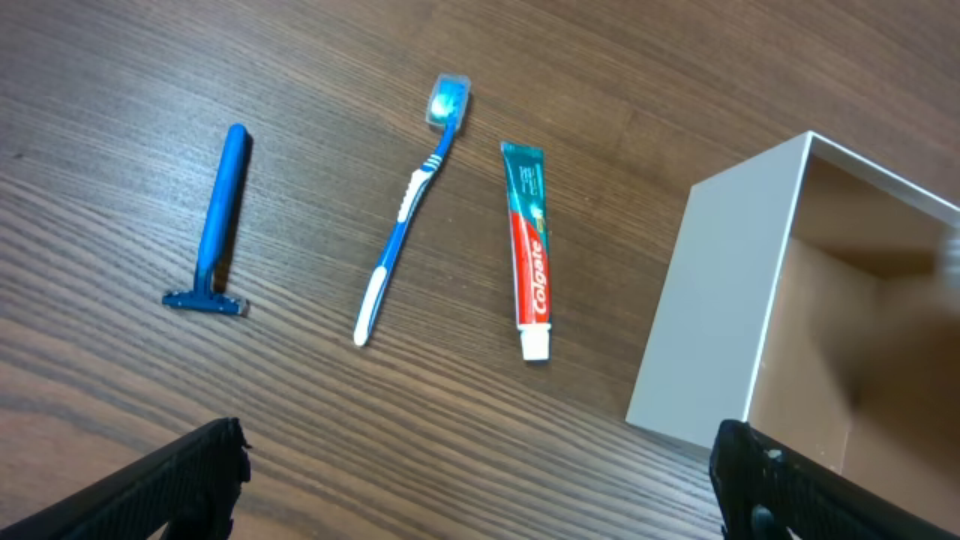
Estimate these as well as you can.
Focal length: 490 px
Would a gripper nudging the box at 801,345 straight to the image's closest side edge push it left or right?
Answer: right
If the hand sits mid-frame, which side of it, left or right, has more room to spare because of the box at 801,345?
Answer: left
